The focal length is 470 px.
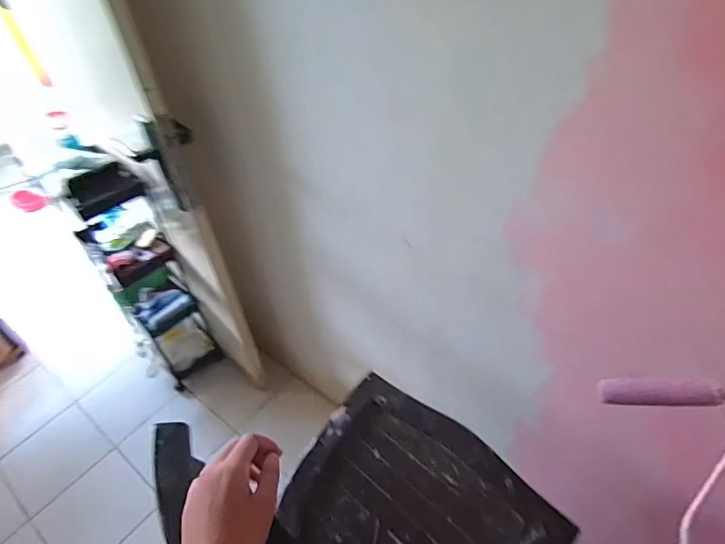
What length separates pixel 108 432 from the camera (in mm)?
1827

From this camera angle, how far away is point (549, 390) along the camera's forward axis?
3.076ft

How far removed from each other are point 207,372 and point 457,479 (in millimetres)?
1403

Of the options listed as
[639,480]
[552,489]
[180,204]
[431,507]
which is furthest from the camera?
[180,204]

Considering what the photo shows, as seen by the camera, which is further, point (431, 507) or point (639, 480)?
point (639, 480)

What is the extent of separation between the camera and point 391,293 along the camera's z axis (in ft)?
3.686

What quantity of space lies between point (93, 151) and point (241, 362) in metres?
0.880

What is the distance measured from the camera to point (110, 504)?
159.5cm

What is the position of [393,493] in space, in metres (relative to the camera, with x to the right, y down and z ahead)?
(0.053, 0.377, 0.794)

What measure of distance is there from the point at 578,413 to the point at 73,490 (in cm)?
170.1

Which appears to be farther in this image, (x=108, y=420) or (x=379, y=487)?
(x=108, y=420)

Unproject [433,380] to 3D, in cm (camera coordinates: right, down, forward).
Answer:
(18.8, 28.5, 122.2)

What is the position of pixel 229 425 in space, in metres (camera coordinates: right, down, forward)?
(-0.543, 0.625, 1.899)

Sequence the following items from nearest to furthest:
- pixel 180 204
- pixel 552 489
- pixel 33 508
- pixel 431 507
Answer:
pixel 431 507, pixel 552 489, pixel 180 204, pixel 33 508

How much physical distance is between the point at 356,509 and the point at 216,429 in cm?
131.8

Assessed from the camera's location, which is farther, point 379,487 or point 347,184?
point 347,184

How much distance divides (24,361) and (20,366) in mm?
28

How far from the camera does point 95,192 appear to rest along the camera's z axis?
1359mm

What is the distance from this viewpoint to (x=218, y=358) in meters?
1.958

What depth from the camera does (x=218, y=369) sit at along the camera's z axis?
1955mm

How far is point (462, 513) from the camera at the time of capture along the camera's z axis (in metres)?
0.761

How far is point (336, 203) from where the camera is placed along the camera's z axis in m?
1.080

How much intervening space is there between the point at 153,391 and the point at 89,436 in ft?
0.893
